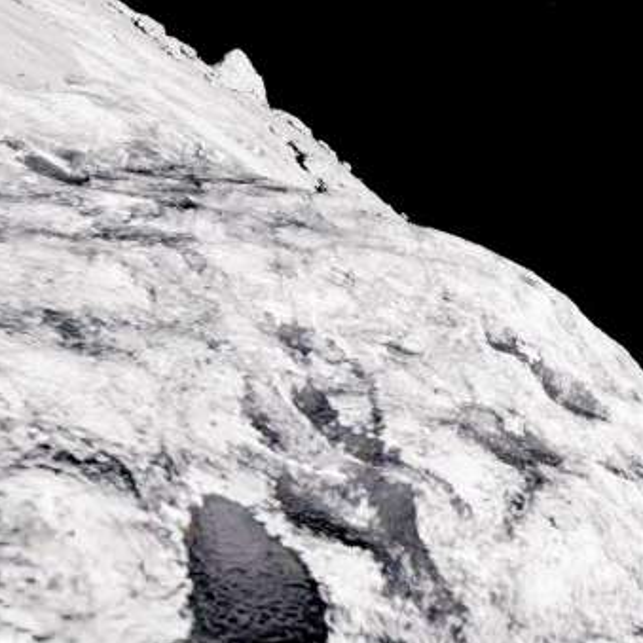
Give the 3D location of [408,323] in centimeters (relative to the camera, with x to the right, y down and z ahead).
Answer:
(73, 2, 493)

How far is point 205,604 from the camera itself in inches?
90.9

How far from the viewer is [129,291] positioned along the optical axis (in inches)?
150

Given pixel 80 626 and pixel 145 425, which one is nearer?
pixel 80 626

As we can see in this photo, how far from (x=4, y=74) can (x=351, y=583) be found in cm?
728

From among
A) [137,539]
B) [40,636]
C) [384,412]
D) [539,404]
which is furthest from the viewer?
[539,404]

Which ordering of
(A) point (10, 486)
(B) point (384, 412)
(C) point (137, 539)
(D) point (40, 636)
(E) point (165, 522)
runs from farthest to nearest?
(B) point (384, 412), (E) point (165, 522), (C) point (137, 539), (A) point (10, 486), (D) point (40, 636)

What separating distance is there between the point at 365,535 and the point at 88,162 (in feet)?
15.6

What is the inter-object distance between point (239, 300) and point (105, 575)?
2.40 metres

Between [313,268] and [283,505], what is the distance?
232cm

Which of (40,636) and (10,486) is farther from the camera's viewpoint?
(10,486)

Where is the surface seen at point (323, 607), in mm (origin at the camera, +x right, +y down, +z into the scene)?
(15, 1208, 2535)

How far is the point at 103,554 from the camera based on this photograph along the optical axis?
220 cm

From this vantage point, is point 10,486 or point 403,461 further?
point 403,461

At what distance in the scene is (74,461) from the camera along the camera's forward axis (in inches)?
95.9

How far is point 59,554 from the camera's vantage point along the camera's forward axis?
2073 mm

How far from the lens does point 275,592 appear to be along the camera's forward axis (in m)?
2.51

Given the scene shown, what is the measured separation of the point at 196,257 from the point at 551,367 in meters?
3.22

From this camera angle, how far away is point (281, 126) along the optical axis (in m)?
24.0

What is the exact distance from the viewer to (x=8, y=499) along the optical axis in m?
2.10

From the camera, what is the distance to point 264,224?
540 centimetres

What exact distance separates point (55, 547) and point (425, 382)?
290cm

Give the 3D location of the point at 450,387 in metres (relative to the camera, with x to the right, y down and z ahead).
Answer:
(0.99, 0.51, 4.52)
